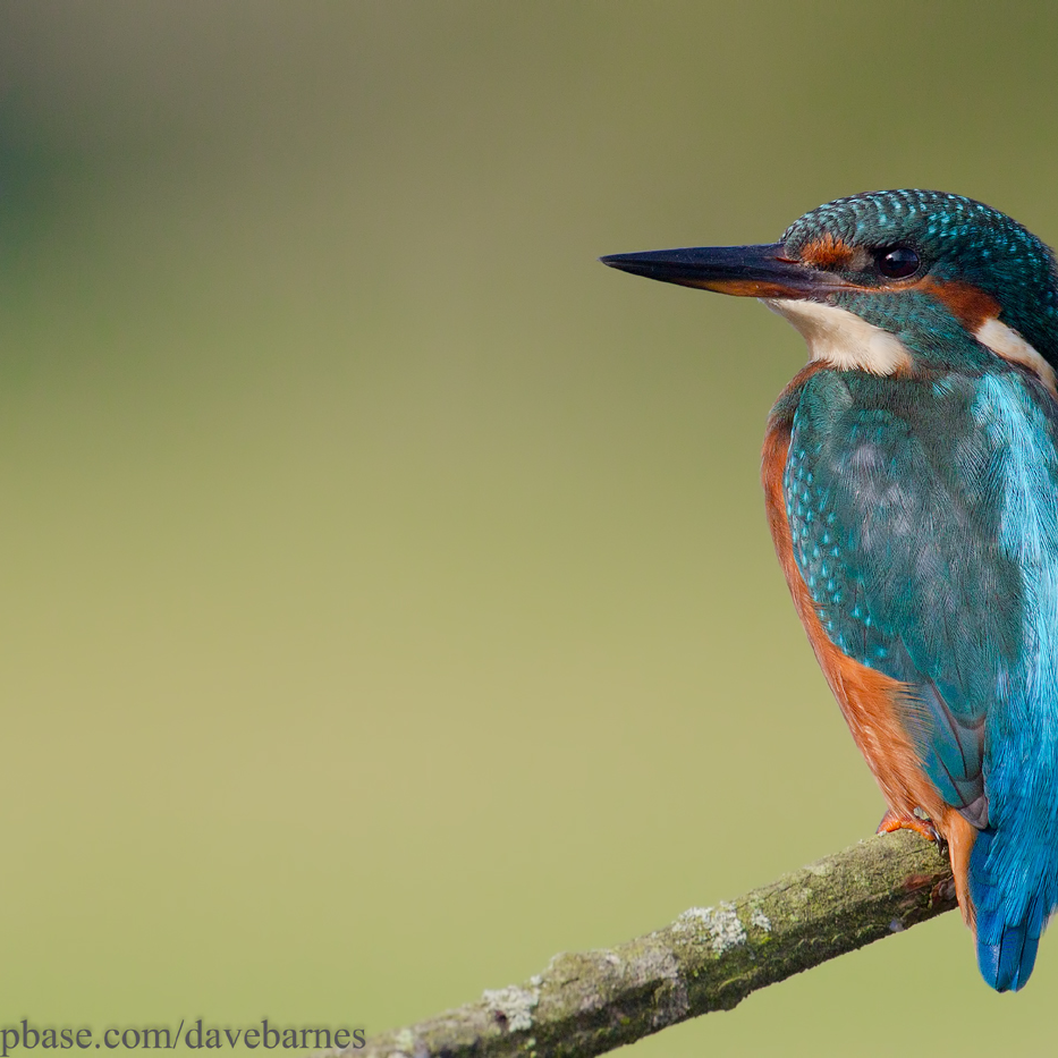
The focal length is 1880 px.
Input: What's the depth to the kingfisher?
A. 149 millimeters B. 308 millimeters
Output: B.
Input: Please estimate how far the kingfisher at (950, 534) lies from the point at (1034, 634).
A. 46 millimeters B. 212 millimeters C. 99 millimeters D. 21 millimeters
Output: D.
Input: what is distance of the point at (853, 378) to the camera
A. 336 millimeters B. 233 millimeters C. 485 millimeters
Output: A.
